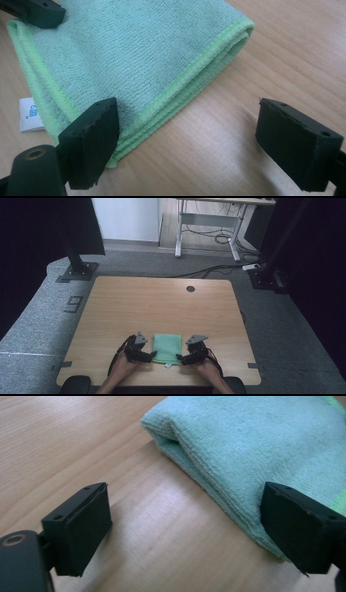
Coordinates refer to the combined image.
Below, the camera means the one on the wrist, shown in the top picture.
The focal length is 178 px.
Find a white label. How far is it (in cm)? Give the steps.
Pixel: (28, 114)
Opposite edges: (30, 97), (32, 130)
Apparent size = sqrt((32 - 30)^2 + (130 - 97)^2) = 33 px
True size: about 2.0 cm
Depth = focal length * true size / apparent size = 178 * 2.0 / 33 = 10.8 cm
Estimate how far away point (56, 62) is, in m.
0.106
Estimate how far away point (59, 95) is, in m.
0.096
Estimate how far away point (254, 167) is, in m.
0.095
